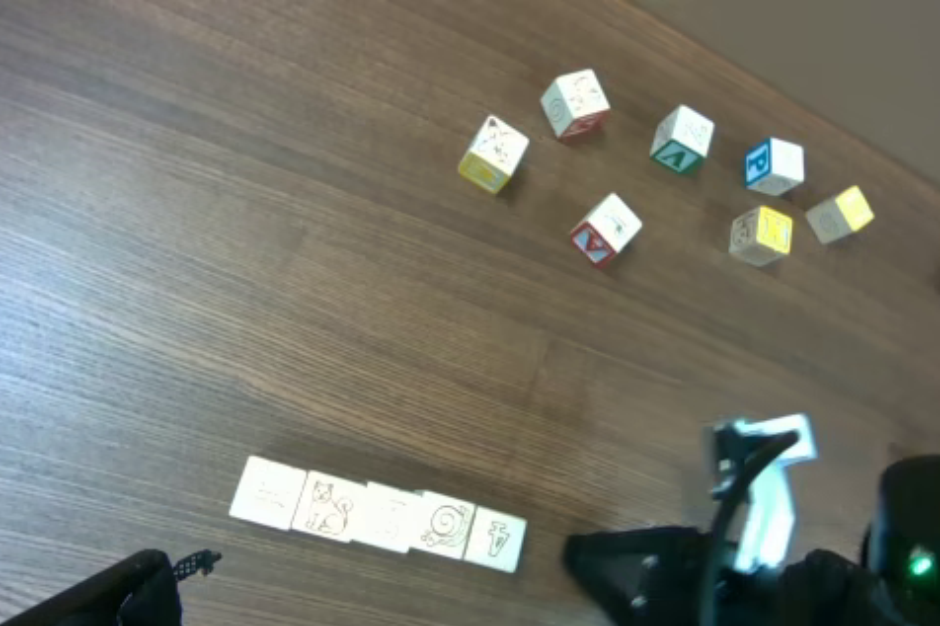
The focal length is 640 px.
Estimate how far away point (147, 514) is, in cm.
31.8
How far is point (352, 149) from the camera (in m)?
0.391
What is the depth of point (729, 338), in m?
0.461
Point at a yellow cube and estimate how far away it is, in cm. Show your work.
Pixel: (761, 228)
Opposite edges: (733, 224), (789, 248)
Apparent size = √((789 − 733)² + (248 − 224)²) = 61 px
Physical size ≈ 4.3 cm
Depth = focal length × physical size ÷ apparent size = 640 × 4.3 ÷ 61 = 45.1 cm
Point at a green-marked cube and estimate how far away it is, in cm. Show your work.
Pixel: (682, 137)
Opposite edges: (670, 166), (696, 113)
Apparent size = √((696 − 670)² + (166 − 113)²) = 59 px
Physical size ≈ 3.9 cm
Depth = focal length × physical size ÷ apparent size = 640 × 3.9 ÷ 59 = 42.3 cm
